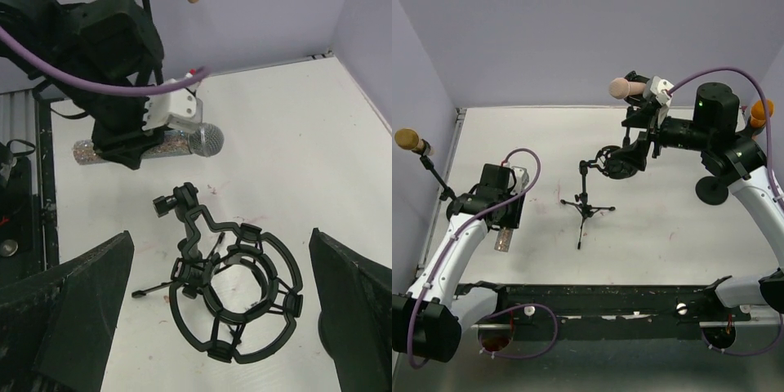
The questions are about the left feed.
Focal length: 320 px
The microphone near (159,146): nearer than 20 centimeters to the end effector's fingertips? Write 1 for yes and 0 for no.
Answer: 0
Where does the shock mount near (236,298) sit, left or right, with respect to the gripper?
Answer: right
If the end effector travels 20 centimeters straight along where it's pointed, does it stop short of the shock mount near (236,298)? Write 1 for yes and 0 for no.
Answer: 0
